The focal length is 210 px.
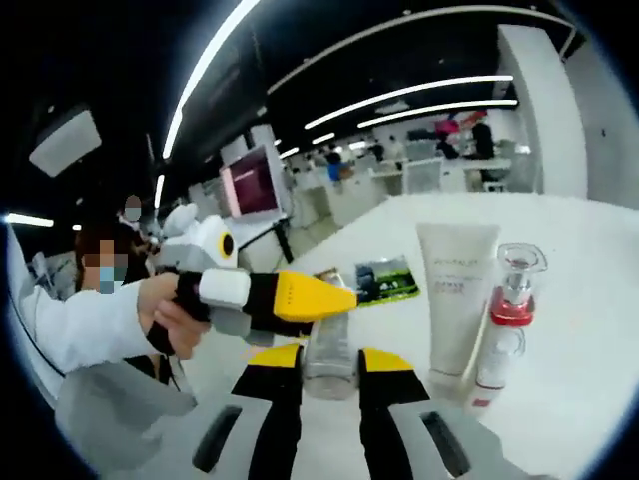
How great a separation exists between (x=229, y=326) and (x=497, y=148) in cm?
411.1

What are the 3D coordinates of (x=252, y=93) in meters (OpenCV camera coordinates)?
(-0.201, -0.385, 0.387)

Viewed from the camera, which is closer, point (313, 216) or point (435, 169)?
point (435, 169)

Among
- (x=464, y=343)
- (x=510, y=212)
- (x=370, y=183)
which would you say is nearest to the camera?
(x=464, y=343)

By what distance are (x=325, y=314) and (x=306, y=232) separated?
138.95 inches

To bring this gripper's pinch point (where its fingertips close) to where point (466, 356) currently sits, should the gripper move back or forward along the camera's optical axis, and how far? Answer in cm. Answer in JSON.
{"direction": "forward", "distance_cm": 2.1}

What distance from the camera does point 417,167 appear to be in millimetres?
1574

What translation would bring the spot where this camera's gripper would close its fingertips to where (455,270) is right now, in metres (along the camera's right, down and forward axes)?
(0.074, -0.041, 0.002)

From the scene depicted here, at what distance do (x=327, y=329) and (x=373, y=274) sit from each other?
0.340m

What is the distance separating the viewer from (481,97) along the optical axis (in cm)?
238.5

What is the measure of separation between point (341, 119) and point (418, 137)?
5.142 ft

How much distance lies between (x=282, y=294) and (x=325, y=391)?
0.196ft

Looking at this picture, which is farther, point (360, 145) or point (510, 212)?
point (360, 145)

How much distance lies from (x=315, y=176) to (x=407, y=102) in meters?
2.300

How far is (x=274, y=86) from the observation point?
8.414 ft

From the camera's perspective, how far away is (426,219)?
67.2cm

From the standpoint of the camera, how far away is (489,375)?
99mm

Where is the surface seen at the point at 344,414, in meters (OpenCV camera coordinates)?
(0.013, 0.184, 0.185)

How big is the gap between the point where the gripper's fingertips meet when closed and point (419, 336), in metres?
0.187

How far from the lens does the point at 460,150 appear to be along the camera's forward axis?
2.786m

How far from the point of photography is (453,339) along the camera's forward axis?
0.149 meters

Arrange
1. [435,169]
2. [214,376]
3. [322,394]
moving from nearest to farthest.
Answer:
[322,394]
[214,376]
[435,169]

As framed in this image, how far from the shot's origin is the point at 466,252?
0.122 m

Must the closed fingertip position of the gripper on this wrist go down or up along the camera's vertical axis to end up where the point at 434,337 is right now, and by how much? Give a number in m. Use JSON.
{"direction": "down", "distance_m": 0.024}

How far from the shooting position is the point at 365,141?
3760 mm

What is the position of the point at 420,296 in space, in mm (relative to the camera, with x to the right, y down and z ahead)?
(152, 81, 341)

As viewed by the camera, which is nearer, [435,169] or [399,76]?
[435,169]
